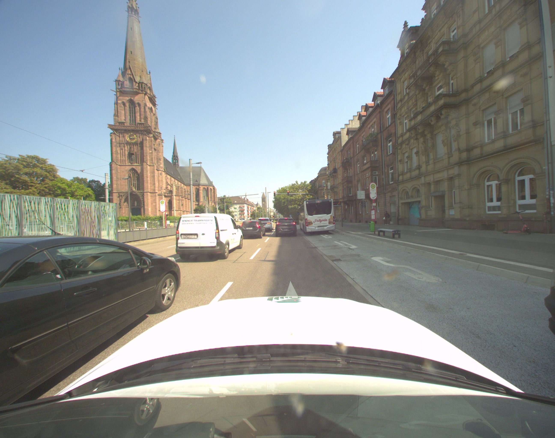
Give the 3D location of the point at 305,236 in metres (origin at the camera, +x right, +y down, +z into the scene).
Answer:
(2.08, 1.56, 18.07)

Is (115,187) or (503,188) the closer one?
(503,188)

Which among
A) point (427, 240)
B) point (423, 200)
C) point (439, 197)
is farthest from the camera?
point (423, 200)

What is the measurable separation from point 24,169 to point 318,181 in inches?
3090

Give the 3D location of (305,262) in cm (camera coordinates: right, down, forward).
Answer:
(83, 153, 713)

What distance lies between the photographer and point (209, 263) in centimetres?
741

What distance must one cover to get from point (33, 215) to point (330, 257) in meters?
12.8

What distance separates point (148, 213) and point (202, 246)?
72115 mm

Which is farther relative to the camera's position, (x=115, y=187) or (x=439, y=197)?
(x=115, y=187)

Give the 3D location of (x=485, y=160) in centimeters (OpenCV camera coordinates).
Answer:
(1334, -371, 1355)

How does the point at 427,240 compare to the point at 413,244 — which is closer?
the point at 413,244

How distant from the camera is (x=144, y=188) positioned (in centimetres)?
6709

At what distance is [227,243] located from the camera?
27.5ft

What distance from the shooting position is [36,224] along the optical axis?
9.13 m

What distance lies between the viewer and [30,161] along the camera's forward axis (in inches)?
1964

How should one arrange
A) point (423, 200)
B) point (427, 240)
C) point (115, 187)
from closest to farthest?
point (427, 240)
point (423, 200)
point (115, 187)

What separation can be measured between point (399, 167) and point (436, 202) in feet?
24.5

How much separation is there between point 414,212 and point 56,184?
74.0m

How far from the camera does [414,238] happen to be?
36.0 feet

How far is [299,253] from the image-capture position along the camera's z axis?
9.09m

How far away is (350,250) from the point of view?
30.3ft

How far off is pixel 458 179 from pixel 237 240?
1650 centimetres

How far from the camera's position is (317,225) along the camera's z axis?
690 inches
